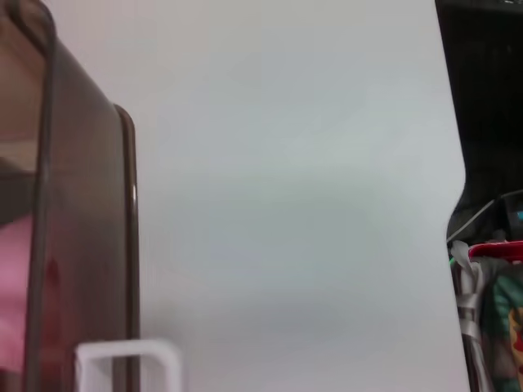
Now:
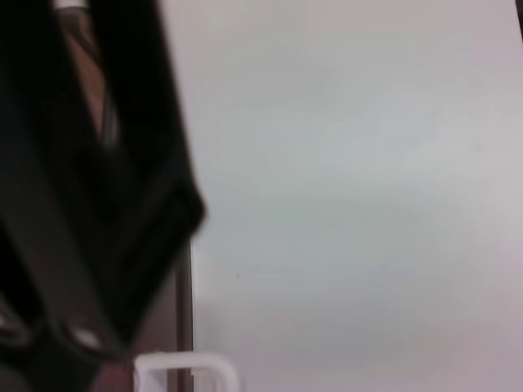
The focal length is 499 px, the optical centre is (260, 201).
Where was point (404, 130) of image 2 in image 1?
[326, 119]
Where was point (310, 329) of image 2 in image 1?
[238, 317]
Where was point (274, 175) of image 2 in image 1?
[201, 167]
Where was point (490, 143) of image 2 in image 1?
[407, 130]
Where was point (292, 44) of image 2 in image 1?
[216, 38]
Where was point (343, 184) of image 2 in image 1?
[268, 174]
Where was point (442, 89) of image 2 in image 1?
[360, 79]
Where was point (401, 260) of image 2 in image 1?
[325, 246]
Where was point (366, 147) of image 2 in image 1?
[289, 137]
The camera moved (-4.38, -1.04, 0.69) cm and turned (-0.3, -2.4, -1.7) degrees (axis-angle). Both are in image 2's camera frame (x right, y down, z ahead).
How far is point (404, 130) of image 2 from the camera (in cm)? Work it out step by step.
Same point in image 1: (326, 119)
Lens distortion: small
Without the rotation = (326, 119) rotated by (0.3, 2.4, 1.7) degrees = (350, 118)
Shift in x = 350 - 404 = -54 px
Pixels from centre = 350 - 260 = 90 px
Depth = (focal length * move right - pixels from centre * move ahead) / shift = (499 * (-4.38) - 90 * 0.69) / (-54) = (-2185.62 - 62.1) / (-54) = -2247.72 / (-54) = 41.6 cm
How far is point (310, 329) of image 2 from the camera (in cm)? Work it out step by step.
Same point in image 1: (238, 317)
Lens distortion: small
Without the rotation = (238, 317) rotated by (0.3, 2.4, 1.7) degrees = (256, 314)
Shift in x = 256 - 310 = -54 px
Pixels from centre = 256 - 260 = -4 px
Depth = (focal length * move right - pixels from centre * move ahead) / shift = (499 * (-4.38) - (-4) * 0.69) / (-54) = (-2185.62 - (-2.76)) / (-54) = -2182.86 / (-54) = 40.4 cm
